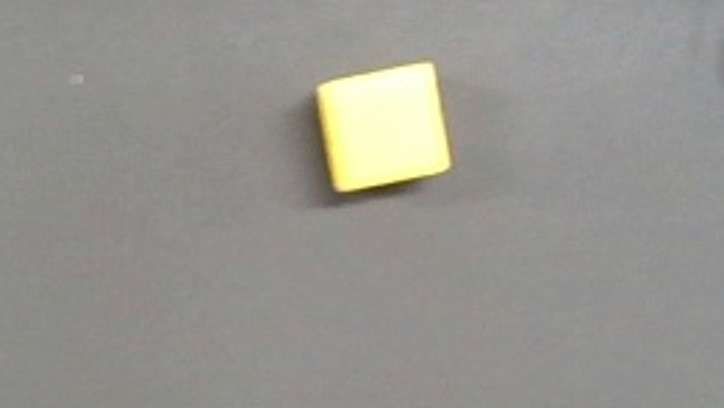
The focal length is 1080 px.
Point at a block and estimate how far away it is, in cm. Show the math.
Location: (378, 129)
Edge pixels: (319, 142), (444, 117)
Size in the image = sqrt((444 - 319)^2 + (142 - 117)^2) = 127 px
Physical size: about 5.8 cm
Depth = focal length * physical size / size in the image = 1080 * 5.8 / 127 = 49.3 cm
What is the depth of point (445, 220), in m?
0.542
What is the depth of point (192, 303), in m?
0.552
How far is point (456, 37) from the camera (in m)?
0.526
